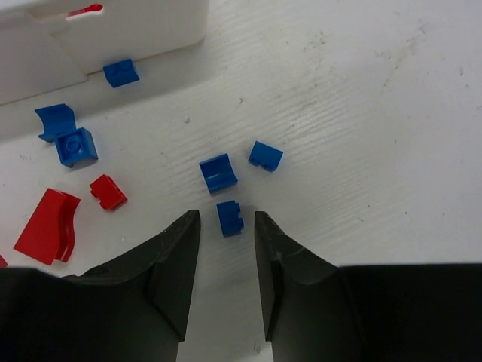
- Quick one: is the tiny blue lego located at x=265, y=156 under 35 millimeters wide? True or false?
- True.
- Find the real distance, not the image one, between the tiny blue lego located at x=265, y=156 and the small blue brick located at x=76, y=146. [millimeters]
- 99 millimeters.
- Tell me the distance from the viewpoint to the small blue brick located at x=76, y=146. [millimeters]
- 152 millimeters.
